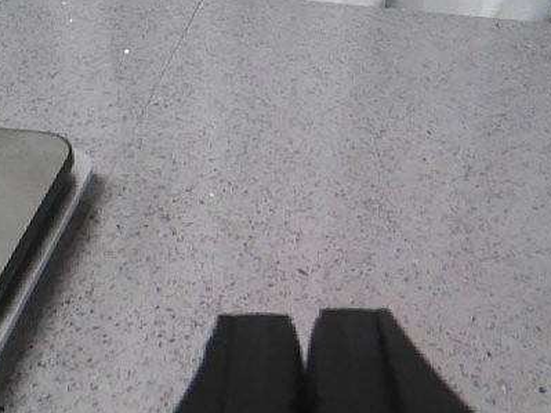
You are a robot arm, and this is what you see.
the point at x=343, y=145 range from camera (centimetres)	45.2
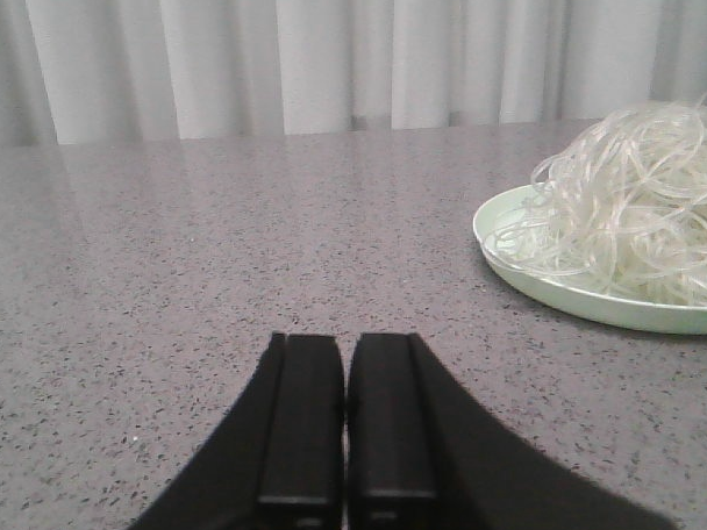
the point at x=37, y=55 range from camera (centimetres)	69.2
